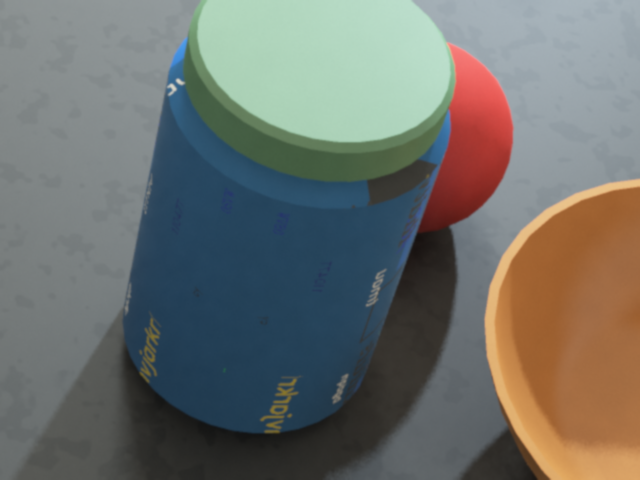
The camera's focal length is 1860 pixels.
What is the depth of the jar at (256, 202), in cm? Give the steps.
Physical span ~ 7.7 cm
Edge pixels: (148, 182), (415, 233)
Apparent span = sqrt((415 - 148)**2 + (233 - 182)**2) = 272 px
Distance = focal length * physical span / apparent span = 1860 * 7.7 / 272 = 52.7 cm
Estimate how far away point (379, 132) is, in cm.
48.2
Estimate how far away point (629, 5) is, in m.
0.744
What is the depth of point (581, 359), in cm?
60.8
